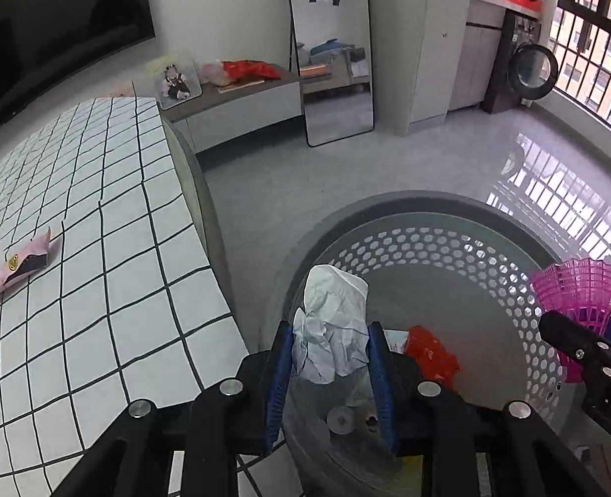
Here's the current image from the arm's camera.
* **depth at point (286, 205) (cm):** 125
* **farther from viewpoint point (243, 419) vs point (569, 222):** point (569, 222)
* **d(point (408, 446), point (243, 419)) (cm):** 4
* **shallower of point (152, 146) and point (514, 264):** point (514, 264)
* **point (286, 205)–point (72, 263) distance (cm):** 108
* **point (408, 446) vs point (72, 263) nearer:** point (408, 446)
* **3D distance between point (569, 222) and point (514, 264) (cm):** 150
